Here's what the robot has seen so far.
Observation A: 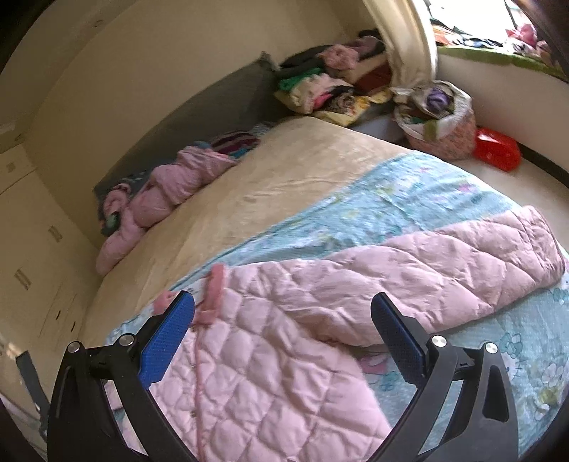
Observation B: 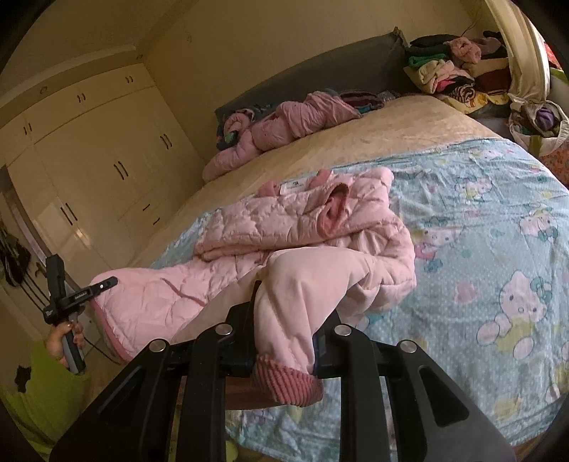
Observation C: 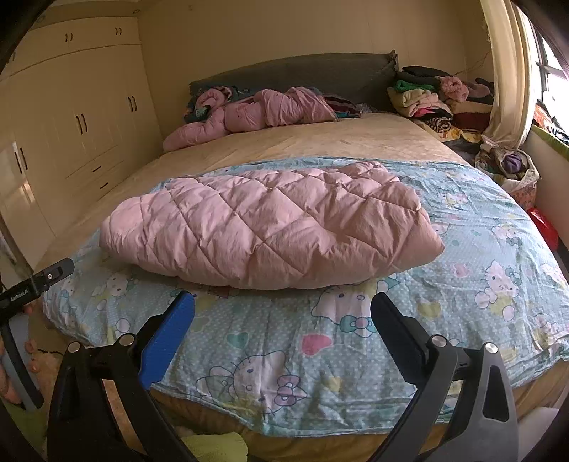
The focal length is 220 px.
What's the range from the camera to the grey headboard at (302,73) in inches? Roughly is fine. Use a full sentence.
The grey headboard at (302,73) has a depth from the camera of 64 inches.
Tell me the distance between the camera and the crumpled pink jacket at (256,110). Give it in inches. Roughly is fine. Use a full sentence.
Along the camera's viewing axis, the crumpled pink jacket at (256,110) is 53 inches out.
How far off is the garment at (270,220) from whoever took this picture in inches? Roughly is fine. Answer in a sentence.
The distance between the camera and the garment at (270,220) comes out to 11 inches.
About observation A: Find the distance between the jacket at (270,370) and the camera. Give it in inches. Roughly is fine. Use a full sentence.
The jacket at (270,370) appears at a camera distance of 11 inches.
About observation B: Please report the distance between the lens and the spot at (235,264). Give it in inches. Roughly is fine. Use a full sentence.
Measured from the camera, the spot at (235,264) is 17 inches away.
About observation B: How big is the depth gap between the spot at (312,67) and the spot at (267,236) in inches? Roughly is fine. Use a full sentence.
Behind the spot at (267,236), at a greater camera distance, sits the spot at (312,67), by 47 inches.
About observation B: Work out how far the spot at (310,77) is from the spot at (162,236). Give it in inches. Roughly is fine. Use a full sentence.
The distance from the spot at (310,77) to the spot at (162,236) is 72 inches.
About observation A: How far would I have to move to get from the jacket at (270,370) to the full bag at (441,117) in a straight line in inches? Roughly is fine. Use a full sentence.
Measured point to point, the jacket at (270,370) and the full bag at (441,117) are 57 inches apart.
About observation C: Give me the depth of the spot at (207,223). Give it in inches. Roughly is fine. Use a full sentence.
Judging by eye, the spot at (207,223) is 12 inches from the camera.
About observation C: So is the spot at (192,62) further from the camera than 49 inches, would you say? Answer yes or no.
Yes.
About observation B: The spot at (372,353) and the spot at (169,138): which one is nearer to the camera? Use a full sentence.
Of the spot at (169,138) and the spot at (372,353), the one nearer the lens is the spot at (372,353).
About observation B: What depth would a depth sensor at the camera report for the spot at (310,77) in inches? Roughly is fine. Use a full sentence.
Judging by eye, the spot at (310,77) is 65 inches from the camera.
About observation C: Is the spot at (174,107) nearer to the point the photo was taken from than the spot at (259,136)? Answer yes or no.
No.
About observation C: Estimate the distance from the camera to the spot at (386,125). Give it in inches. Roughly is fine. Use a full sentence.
In camera coordinates, the spot at (386,125) has a depth of 43 inches.
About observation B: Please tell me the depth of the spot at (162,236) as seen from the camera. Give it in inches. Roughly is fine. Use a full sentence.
Measured from the camera, the spot at (162,236) is 46 inches away.
